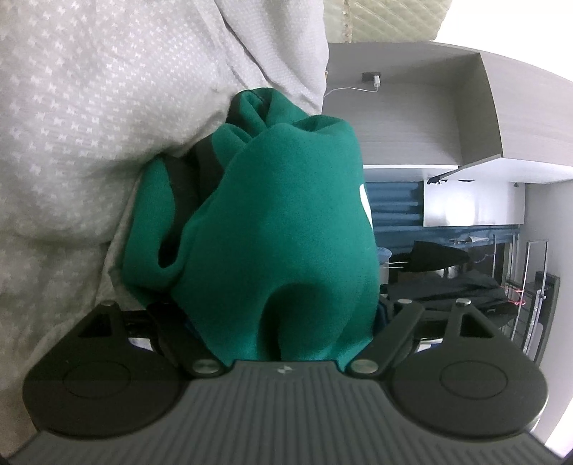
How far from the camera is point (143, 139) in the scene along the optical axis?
0.375 ft

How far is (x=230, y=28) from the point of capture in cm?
22.5

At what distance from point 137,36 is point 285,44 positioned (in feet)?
0.79

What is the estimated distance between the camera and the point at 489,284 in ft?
3.89

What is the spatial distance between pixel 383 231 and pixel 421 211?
368 millimetres

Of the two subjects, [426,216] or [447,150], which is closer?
[447,150]

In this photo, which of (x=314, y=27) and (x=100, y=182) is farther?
(x=314, y=27)

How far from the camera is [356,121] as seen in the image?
125.0cm

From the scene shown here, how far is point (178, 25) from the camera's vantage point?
0.419ft

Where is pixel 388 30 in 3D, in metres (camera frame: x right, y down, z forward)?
(0.350, -0.685, 0.701)

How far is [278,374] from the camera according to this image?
5.9 centimetres

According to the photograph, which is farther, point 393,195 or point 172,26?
point 393,195

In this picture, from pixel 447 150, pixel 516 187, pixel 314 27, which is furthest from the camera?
pixel 516 187

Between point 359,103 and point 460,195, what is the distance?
126.9cm

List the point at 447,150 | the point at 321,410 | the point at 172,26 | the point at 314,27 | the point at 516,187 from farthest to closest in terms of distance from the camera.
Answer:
the point at 516,187, the point at 447,150, the point at 314,27, the point at 172,26, the point at 321,410

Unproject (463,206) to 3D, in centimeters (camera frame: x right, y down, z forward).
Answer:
(144.5, -16.5, 186.7)

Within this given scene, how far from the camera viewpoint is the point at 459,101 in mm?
1074

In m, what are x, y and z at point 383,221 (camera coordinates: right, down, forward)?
(0.770, -0.044, 2.068)

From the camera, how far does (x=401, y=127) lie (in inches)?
47.61

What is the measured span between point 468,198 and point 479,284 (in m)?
0.95

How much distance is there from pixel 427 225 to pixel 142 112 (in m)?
2.20

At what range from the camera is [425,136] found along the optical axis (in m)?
1.19

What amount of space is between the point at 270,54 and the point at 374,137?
107.5cm
